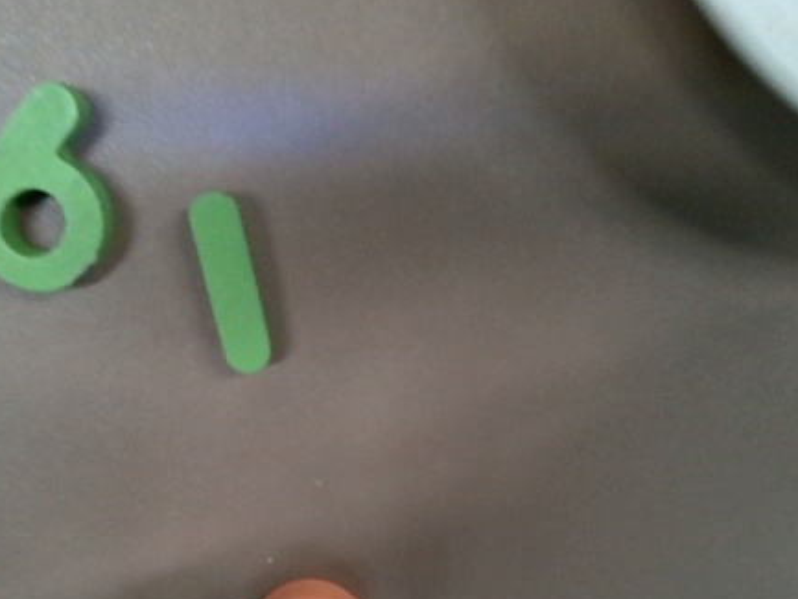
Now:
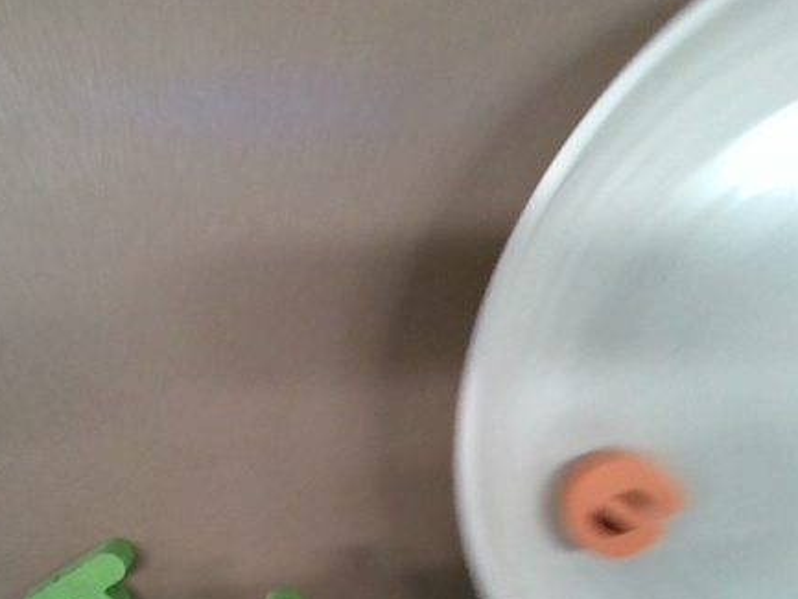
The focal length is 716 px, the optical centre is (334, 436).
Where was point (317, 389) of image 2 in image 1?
out of view
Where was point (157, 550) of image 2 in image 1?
[123, 94]
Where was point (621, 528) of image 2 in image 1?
out of view
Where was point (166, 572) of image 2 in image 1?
[145, 130]
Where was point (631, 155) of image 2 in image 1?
out of view
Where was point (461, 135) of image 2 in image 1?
out of view
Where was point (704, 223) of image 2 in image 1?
out of view
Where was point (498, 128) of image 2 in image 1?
out of view
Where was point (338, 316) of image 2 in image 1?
out of view
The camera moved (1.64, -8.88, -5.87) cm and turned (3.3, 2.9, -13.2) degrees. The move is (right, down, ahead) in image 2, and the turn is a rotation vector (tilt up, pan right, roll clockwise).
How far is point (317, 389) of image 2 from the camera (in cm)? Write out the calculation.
In image 1: out of view, so can't triangulate
Depth ≈ 17.1 cm
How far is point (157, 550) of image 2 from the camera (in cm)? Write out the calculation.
In image 1: (123, 94)
Lens distortion: small
Corrected for the turn = (123, 94) rotated by (-3.3, -2.9, 13.2) degrees = (168, 97)
Disparity in y = 97 - 550 = -453 px
Pixels from centre = 97 - 436 = -339 px
Depth = (focal length × move down - pixels from centre × move ahead) / disparity = (716 × (-8.88) - (-339) × (-5.87)) / (-453) = (-6358.08 - 1989.93) / (-453) = -8348.01 / (-453) = 18.4 cm
